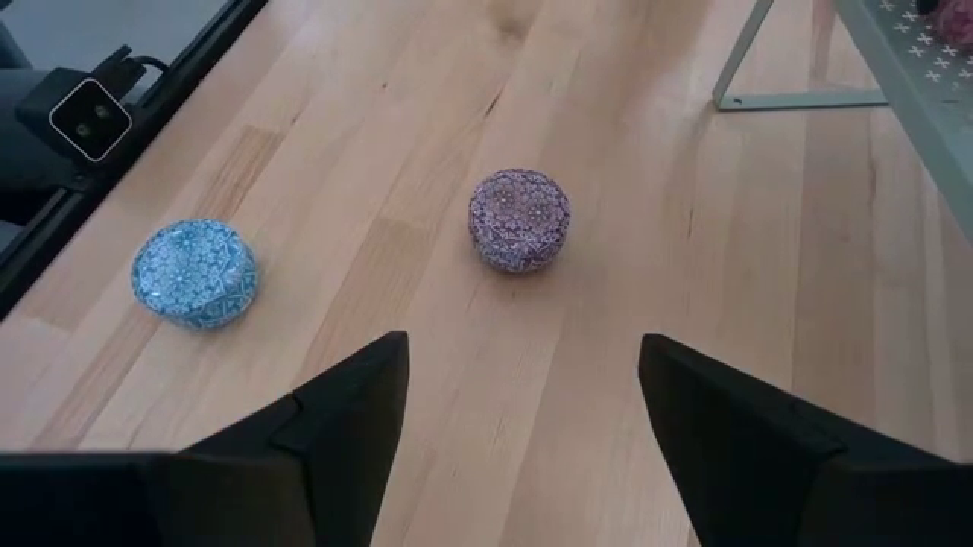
1. Which side of the fingers is the blue patterned holder @ (192, 271) on, and how far over in m? Leave out the unit. Positive means right.
-0.172
2. Distance of the mauve patterned holder @ (517, 221) from the gripper fingertips in m? Leave out the unit.
0.190
